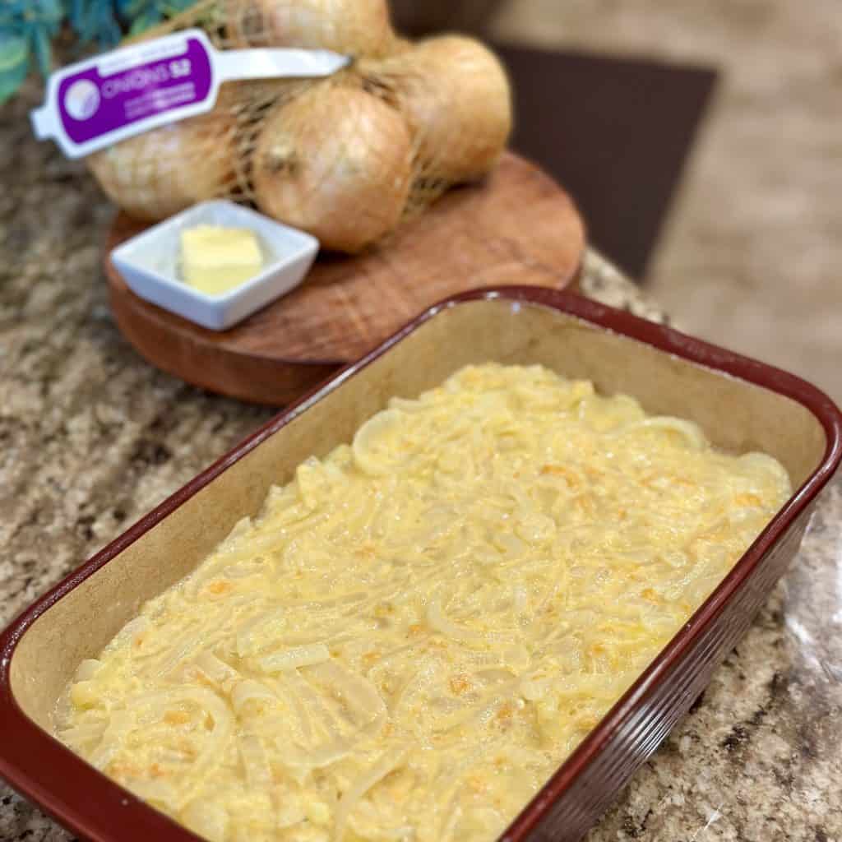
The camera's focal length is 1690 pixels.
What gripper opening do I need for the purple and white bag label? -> 4.3 centimetres
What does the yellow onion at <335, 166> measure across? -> 8.3 centimetres
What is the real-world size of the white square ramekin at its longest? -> 9.7 centimetres
